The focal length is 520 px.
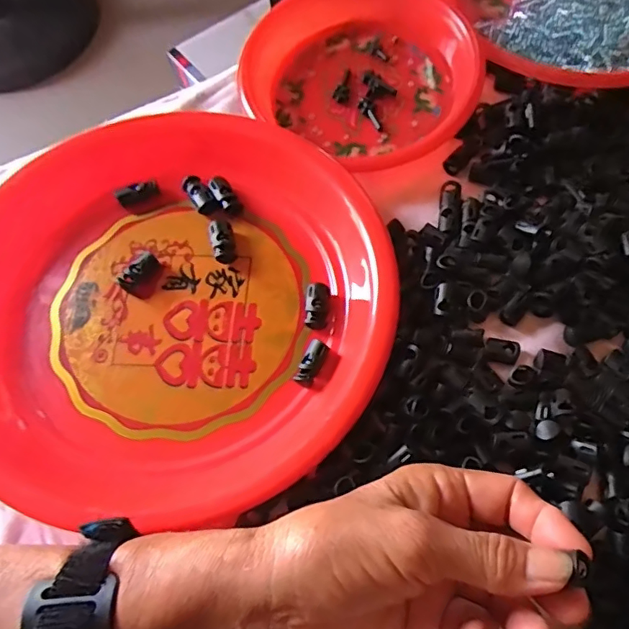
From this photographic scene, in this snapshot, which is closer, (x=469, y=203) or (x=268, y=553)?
(x=268, y=553)

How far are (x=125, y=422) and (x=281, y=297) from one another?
0.12m

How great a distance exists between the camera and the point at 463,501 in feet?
0.71

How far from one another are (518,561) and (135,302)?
25.7cm

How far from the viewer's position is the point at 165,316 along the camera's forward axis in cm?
32.5

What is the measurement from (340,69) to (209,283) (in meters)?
0.19

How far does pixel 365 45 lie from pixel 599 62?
0.550 ft

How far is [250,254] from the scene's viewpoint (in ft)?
1.12

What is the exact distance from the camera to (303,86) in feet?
1.32

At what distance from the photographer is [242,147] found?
366 mm

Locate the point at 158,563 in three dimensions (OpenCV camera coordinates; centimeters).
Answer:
(-6.3, 10.2, 20.7)

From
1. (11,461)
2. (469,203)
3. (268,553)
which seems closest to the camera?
(268,553)

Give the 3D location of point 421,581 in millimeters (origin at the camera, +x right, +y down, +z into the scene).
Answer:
(40, 101, 181)

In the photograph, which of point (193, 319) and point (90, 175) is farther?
point (90, 175)

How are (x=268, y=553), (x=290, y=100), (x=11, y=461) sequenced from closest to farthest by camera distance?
(x=268, y=553) → (x=11, y=461) → (x=290, y=100)

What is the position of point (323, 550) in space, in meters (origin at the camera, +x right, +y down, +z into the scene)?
(0.004, 0.089, 0.185)

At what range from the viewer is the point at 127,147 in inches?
14.40

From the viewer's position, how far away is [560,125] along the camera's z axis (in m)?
0.35

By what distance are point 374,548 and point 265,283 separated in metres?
0.19

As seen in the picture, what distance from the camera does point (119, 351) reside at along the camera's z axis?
31.9cm

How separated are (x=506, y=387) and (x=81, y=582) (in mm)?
225

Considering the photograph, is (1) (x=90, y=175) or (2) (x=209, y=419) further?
(1) (x=90, y=175)

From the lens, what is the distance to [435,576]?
0.597ft
